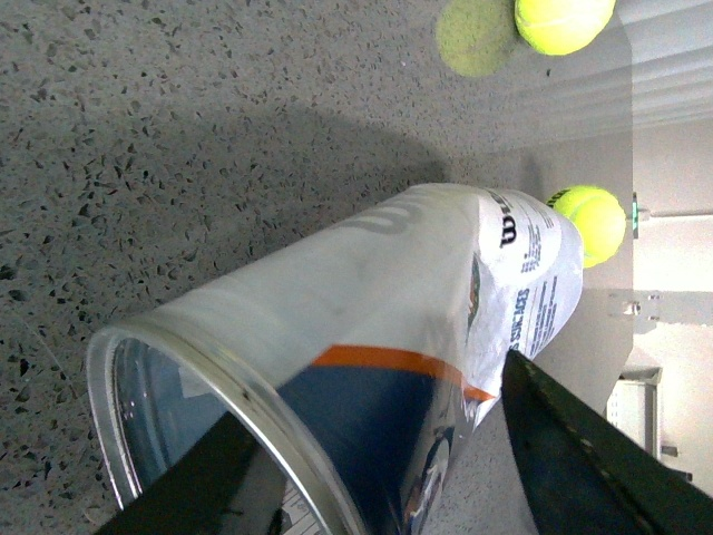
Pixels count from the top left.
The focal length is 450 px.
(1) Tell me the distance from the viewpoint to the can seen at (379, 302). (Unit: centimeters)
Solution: Roughly 8.8 cm.
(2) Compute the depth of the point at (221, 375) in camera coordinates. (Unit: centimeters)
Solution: Roughly 6.6 cm.
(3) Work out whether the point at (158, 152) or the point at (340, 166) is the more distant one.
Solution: The point at (340, 166).
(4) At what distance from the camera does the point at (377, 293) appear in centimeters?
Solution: Roughly 9.0 cm.
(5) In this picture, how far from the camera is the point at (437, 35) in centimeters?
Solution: Roughly 23.7 cm.
